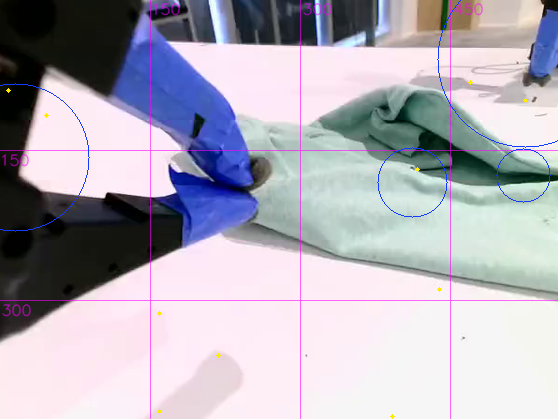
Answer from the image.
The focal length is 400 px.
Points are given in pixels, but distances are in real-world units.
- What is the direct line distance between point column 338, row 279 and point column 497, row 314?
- 6.3cm
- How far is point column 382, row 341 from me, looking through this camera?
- 14.7cm
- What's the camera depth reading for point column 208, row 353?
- 15.2cm
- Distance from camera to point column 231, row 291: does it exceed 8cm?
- Yes
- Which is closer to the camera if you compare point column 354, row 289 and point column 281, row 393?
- Point column 281, row 393
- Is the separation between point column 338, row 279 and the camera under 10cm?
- No
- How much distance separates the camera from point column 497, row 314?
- 15.3cm
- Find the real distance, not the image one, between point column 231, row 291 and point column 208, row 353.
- 3.5cm
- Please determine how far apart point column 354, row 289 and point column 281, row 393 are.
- 5.7cm
